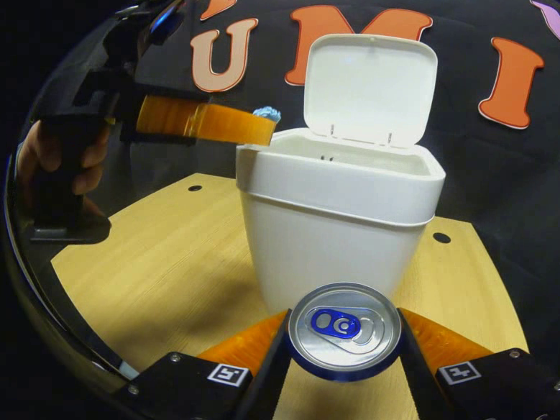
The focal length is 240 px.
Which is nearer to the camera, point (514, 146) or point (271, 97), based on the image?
point (514, 146)

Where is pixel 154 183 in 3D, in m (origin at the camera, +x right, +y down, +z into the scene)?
(-0.547, -0.129, 0.872)

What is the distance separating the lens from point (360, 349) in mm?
94

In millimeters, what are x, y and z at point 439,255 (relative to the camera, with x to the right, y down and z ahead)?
(362, 122, 428)

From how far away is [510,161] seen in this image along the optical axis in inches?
13.53

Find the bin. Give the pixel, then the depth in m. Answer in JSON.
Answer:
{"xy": [332, 239], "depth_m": 0.212}

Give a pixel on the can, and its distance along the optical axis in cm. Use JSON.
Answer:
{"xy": [343, 329], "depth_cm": 10.5}

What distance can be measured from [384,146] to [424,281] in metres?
0.308

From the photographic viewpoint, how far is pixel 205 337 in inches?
12.10

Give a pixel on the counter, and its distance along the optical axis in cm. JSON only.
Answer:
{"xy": [166, 267], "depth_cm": 46.1}

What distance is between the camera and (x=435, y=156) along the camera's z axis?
0.469 m

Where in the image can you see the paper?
(266, 121)

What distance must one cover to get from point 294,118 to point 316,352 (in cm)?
62.6

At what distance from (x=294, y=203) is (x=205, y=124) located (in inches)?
4.80

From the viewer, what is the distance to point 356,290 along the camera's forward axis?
120mm

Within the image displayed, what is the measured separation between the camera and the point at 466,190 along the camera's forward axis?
47.1 centimetres

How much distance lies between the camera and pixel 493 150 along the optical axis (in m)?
0.361

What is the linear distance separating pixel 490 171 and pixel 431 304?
424 mm

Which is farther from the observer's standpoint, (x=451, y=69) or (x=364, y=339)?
(x=451, y=69)

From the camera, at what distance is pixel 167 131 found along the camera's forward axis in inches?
3.92
